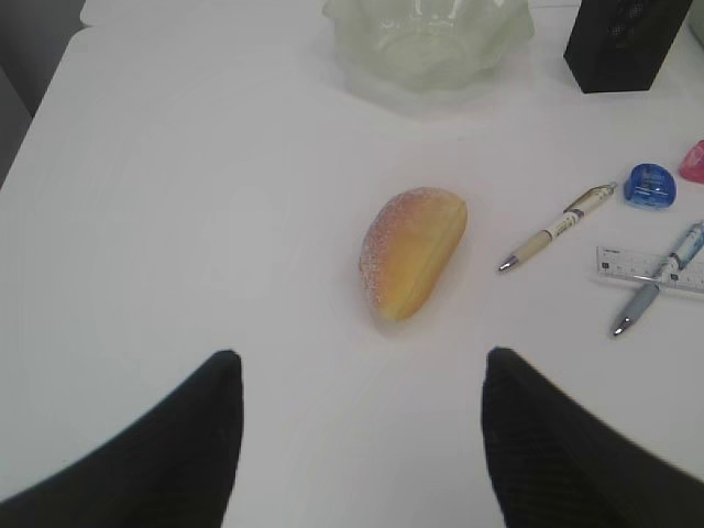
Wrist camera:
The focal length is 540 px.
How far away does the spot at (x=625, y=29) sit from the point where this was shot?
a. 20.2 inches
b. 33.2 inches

a

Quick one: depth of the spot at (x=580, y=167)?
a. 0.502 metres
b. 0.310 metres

a

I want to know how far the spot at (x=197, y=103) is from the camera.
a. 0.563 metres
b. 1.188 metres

a

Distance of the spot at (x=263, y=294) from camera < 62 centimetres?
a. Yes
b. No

a

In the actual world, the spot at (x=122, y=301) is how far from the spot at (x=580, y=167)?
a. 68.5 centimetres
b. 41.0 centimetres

b

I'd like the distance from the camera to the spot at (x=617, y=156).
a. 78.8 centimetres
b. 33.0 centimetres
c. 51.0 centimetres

c

